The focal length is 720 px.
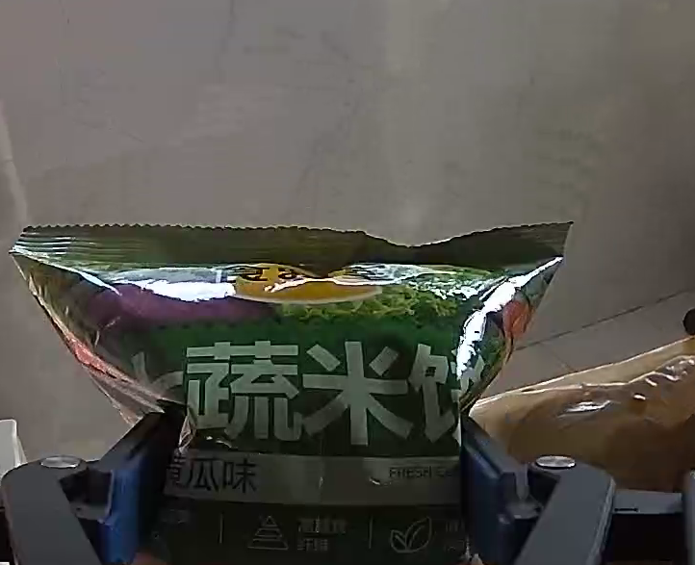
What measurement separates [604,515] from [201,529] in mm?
70

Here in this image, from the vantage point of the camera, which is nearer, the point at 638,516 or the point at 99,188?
the point at 638,516

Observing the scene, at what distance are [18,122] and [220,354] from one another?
123.3 cm

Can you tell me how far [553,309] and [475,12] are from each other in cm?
72.7

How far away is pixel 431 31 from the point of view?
1.361 meters

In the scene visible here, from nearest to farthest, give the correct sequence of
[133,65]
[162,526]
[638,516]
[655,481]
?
[638,516], [162,526], [655,481], [133,65]

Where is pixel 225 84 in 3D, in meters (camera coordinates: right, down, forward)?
(-0.222, -0.365, 1.276)

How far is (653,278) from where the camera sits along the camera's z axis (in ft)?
5.791

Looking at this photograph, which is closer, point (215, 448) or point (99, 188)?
point (215, 448)

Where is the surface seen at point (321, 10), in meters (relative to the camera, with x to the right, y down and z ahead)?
(-0.046, -0.510, 1.281)

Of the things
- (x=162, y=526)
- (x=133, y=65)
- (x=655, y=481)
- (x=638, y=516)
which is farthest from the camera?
(x=133, y=65)

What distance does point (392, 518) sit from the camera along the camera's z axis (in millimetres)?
120

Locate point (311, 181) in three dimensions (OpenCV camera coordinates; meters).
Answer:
(-0.070, -0.197, 1.394)

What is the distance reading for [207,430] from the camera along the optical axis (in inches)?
4.84

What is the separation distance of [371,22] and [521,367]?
829 mm

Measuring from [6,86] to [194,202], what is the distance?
1.379ft

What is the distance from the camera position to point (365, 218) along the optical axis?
1.459m

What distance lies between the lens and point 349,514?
0.120 metres

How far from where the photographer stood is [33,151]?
120.3 centimetres

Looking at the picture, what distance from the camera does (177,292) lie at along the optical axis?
0.434 ft

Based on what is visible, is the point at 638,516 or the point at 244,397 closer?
the point at 638,516

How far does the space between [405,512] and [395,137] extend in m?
1.341

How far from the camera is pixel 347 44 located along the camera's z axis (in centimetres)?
132.1
